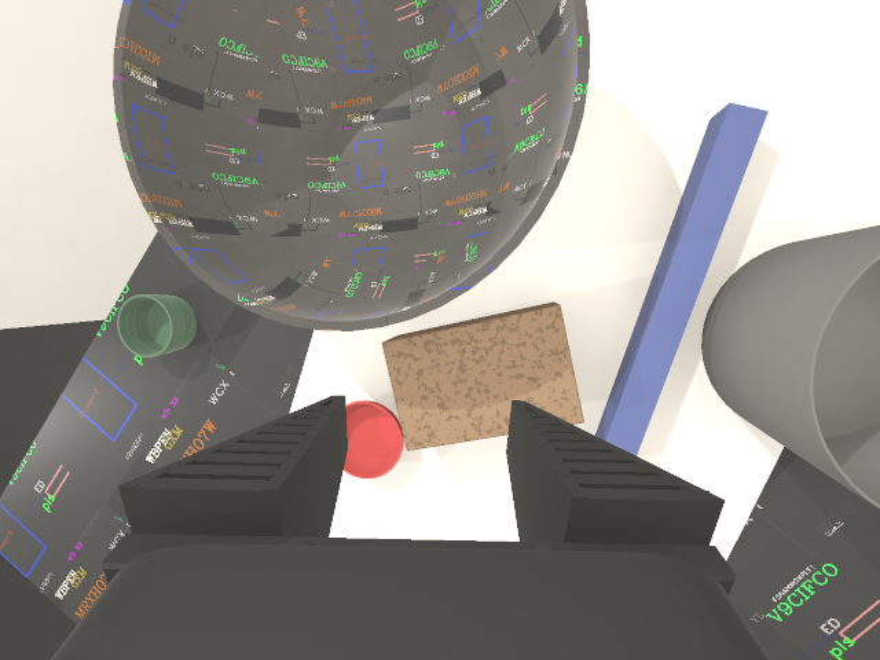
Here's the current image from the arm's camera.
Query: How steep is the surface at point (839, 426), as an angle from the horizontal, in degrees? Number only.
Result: 1
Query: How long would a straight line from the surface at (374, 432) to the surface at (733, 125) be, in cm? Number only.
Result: 27.5
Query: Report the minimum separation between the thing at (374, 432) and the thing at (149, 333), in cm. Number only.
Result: 12.2
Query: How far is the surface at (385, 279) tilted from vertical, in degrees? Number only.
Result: 37
